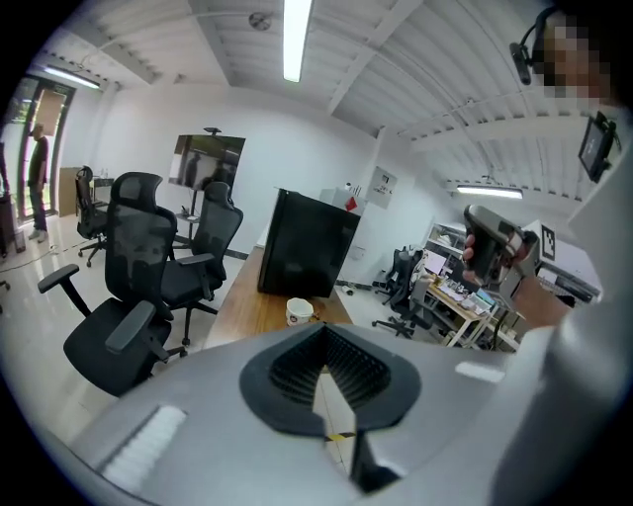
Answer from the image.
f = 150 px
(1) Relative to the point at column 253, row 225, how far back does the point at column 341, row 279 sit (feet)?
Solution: My estimate is 1.5 feet.
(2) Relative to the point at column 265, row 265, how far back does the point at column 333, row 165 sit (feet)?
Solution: My estimate is 4.8 feet.
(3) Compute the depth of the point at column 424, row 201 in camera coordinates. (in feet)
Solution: 8.5 feet, roughly.
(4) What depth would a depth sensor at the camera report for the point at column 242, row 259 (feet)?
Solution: Depth: 7.4 feet.
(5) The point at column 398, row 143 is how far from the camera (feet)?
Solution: The depth is 6.7 feet.
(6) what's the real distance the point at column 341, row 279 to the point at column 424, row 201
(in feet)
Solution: Estimated: 7.6 feet.
